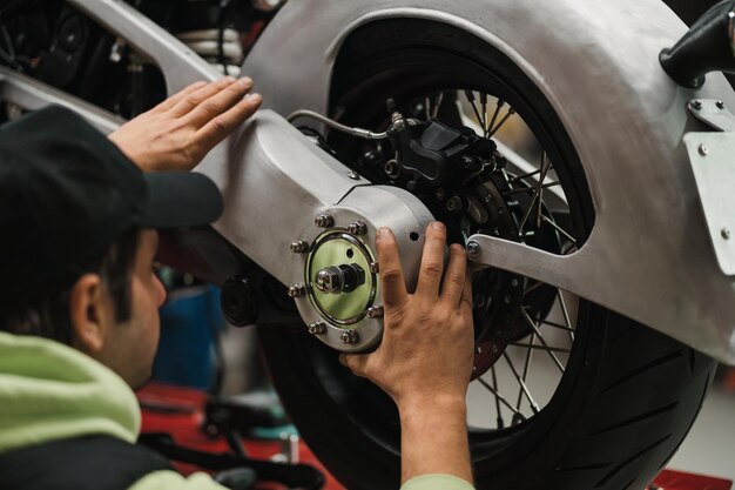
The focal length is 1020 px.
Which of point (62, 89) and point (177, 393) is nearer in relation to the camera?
point (62, 89)

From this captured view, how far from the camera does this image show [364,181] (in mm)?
1246

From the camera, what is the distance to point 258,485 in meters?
1.82

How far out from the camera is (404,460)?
101cm

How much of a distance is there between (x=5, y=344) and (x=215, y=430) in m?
1.48

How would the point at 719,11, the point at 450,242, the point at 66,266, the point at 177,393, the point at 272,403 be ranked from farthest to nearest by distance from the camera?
the point at 177,393
the point at 272,403
the point at 450,242
the point at 719,11
the point at 66,266

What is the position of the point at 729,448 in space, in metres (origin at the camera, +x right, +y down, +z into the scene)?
(0.52, 0.29, 1.47)

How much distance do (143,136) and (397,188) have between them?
11.9 inches

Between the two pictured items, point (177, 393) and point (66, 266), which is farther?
point (177, 393)

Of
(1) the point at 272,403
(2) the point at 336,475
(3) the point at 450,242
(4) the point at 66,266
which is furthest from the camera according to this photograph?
(1) the point at 272,403

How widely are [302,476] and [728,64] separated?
3.46 feet

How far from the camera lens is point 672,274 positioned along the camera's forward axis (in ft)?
3.31

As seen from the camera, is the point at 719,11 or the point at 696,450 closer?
the point at 719,11

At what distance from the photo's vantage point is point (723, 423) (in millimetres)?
1610

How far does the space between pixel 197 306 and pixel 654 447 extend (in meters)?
1.92

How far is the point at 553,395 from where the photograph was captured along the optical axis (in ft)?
3.93

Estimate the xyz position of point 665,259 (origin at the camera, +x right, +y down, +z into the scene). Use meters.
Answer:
(0.29, 0.01, 1.01)

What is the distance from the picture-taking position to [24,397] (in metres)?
0.77

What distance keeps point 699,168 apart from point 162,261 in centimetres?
97

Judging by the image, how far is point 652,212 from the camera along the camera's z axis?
1.01m

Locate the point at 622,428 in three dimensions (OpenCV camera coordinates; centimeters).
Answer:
(28, 20, 112)

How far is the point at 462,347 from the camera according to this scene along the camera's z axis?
3.55 feet

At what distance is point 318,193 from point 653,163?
1.32ft
